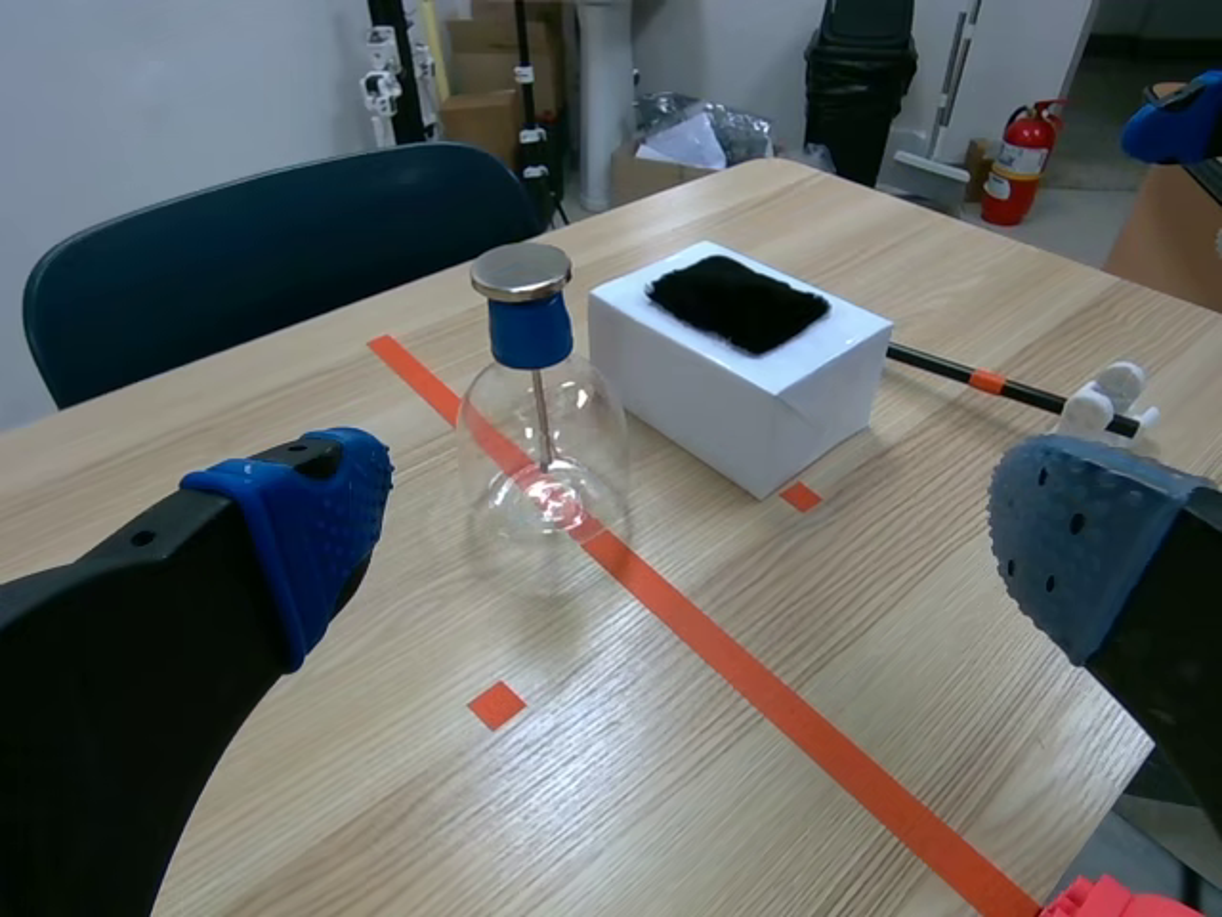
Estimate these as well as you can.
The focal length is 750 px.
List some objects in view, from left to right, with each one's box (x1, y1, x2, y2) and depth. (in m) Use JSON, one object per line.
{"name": "dark blue chair", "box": [23, 143, 540, 407], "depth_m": 0.583}
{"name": "cardboard box", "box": [439, 90, 523, 172], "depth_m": 2.171}
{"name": "cardboard box", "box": [447, 19, 565, 120], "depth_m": 2.275}
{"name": "clear glass jar", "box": [456, 243, 628, 550], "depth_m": 0.372}
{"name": "black rod", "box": [514, 0, 552, 225], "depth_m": 2.128}
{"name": "white plastic stand", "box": [579, 0, 634, 212], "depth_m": 2.139}
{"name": "white box", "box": [588, 243, 892, 499], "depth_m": 0.418}
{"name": "cardboard box", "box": [611, 141, 716, 206], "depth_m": 2.315}
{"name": "clear plastic bag", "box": [636, 92, 773, 166], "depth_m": 2.236}
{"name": "clear plastic bag", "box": [783, 143, 836, 174], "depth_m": 2.260}
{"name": "black trash bin", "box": [806, 0, 916, 187], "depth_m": 2.064}
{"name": "black rod", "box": [888, 344, 1140, 437], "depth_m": 0.481}
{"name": "red fire extinguisher", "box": [981, 99, 1065, 225], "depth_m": 2.254}
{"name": "cardboard box", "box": [1104, 166, 1222, 313], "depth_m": 1.061}

